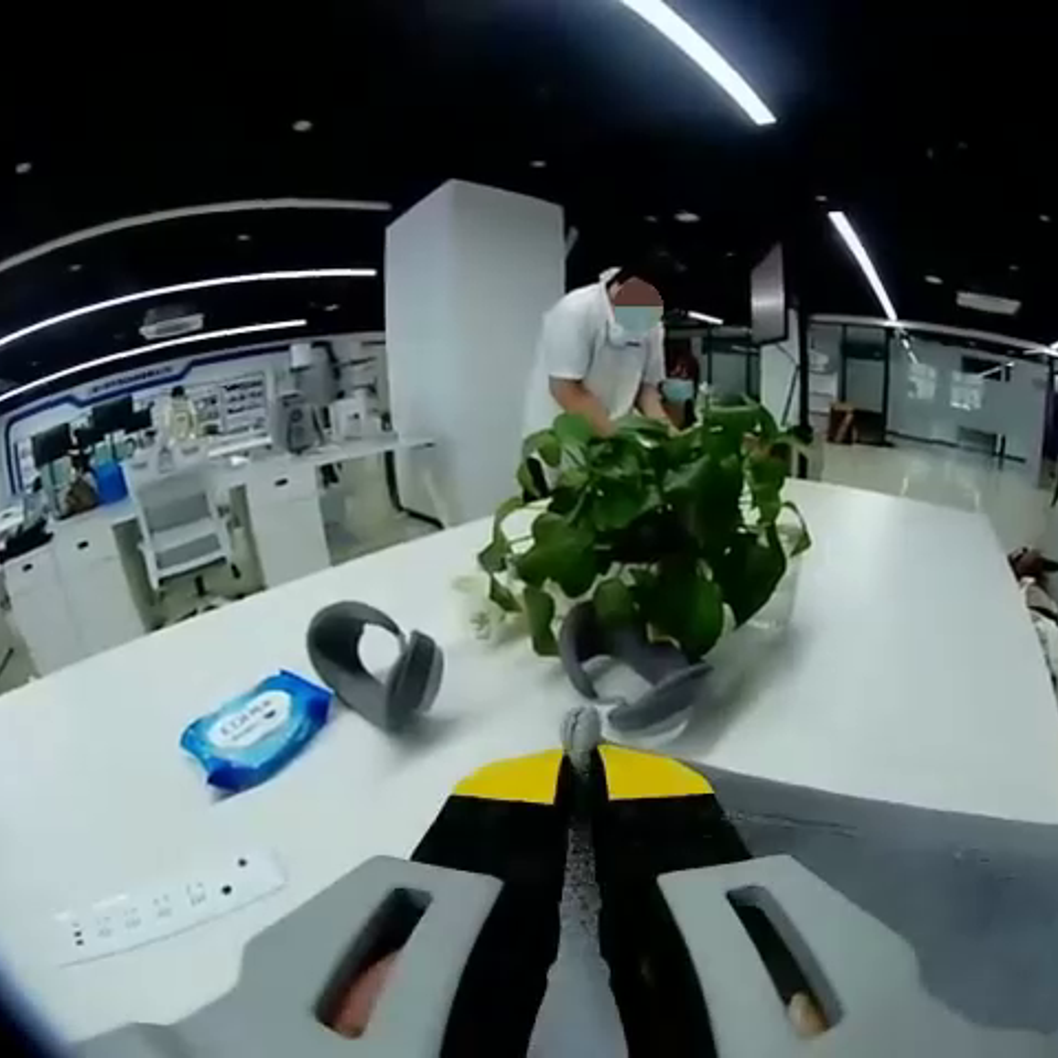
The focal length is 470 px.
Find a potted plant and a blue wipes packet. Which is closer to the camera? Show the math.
Potted plant: pixel (662, 527), depth ≈ 44.0 cm
Blue wipes packet: pixel (254, 732), depth ≈ 34.8 cm
Compare the depths: 34.8 < 44.0
Closer: blue wipes packet
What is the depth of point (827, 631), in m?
0.582
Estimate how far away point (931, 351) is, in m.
4.841
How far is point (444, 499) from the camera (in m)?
3.150
